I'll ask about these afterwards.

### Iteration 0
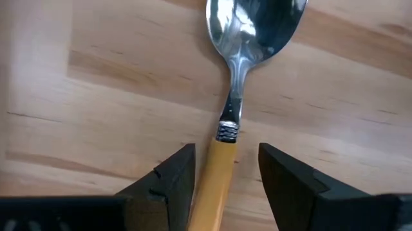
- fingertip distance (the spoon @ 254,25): 6 centimeters.

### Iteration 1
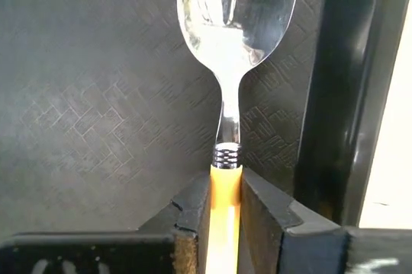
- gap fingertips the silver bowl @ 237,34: 6 centimeters.

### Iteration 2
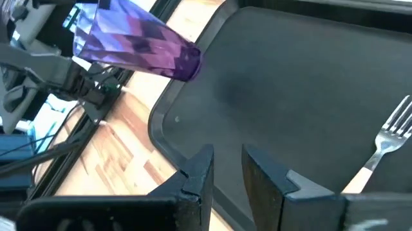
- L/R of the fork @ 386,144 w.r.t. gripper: Right.
